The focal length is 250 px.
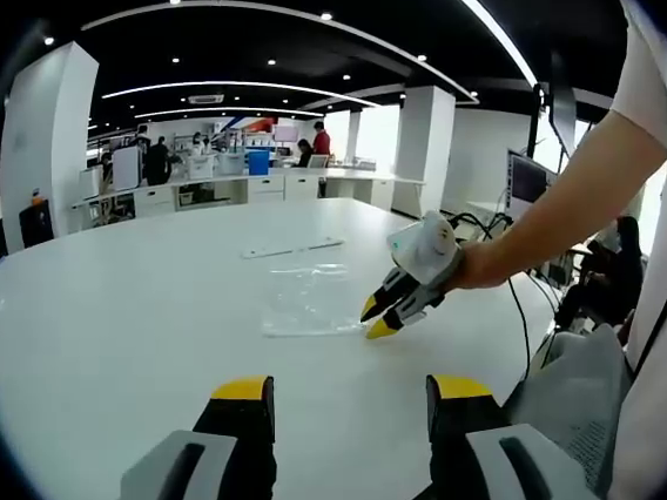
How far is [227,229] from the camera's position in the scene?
0.78 meters

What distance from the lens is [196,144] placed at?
210.78 inches

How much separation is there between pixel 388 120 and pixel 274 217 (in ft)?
17.61

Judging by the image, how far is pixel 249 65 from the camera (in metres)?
3.79

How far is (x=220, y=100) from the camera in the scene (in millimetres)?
5420

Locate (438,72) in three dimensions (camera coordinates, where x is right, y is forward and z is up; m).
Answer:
(1.617, 2.968, 2.900)

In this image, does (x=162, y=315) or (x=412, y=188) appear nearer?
(x=162, y=315)

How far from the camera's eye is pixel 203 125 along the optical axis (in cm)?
568.0

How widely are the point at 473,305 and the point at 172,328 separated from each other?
57.8 centimetres

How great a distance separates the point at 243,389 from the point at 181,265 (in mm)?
548

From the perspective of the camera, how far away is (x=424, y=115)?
12.729ft

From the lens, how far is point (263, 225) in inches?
32.84

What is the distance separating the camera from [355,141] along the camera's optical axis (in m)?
6.02

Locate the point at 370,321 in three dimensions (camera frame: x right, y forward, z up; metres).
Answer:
(0.062, 0.402, -0.119)

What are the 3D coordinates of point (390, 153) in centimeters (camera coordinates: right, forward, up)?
(126.3, 523.9, 221.4)

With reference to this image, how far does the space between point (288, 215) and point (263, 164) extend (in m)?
1.85

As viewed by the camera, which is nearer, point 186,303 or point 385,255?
point 186,303

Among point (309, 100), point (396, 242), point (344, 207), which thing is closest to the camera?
point (396, 242)

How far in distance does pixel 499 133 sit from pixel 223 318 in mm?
5257

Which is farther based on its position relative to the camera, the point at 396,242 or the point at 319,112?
the point at 319,112

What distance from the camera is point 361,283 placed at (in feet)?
1.71

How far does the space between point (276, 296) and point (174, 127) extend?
745.8cm

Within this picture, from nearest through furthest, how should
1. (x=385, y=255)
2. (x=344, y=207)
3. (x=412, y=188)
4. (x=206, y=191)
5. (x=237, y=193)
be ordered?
(x=385, y=255) → (x=344, y=207) → (x=237, y=193) → (x=412, y=188) → (x=206, y=191)
